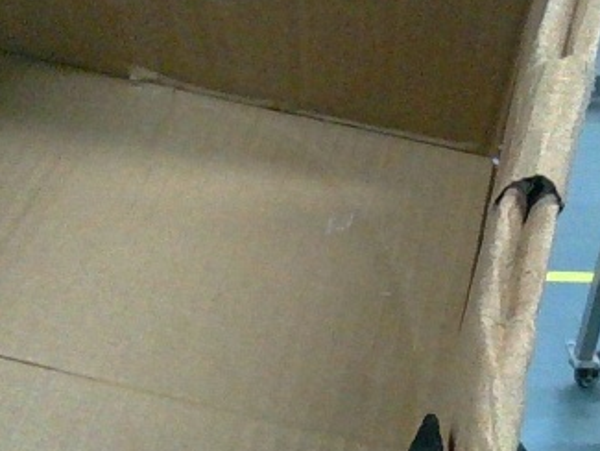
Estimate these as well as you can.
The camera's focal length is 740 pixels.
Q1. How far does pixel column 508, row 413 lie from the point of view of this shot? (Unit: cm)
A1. 7.1

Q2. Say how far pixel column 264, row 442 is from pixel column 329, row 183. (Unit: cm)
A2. 11.5

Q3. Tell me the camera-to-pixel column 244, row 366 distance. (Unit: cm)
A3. 27.8

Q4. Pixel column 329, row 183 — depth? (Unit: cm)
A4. 32.2

